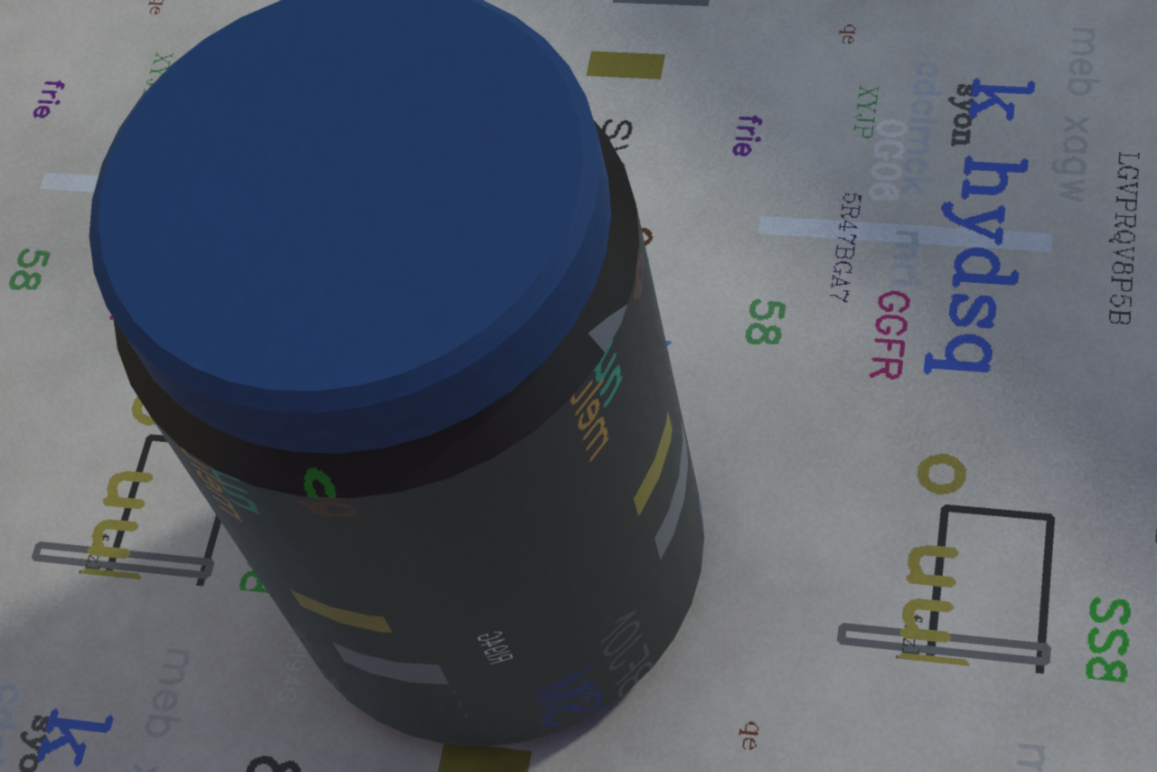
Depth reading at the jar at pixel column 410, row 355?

That's 26.3 cm.

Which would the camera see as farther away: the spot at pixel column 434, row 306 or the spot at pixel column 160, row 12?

The more distant is the spot at pixel column 160, row 12.

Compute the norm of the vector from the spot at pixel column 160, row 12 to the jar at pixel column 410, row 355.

My estimate is 22.6 cm.

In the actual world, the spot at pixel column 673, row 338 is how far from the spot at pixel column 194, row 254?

The distance is about 14.3 cm.

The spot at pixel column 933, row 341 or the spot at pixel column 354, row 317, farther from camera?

The spot at pixel column 933, row 341 sits farther back.

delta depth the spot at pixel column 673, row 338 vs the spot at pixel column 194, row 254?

12.5 cm farther.

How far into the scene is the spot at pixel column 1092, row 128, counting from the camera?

Its depth is about 41.1 cm.

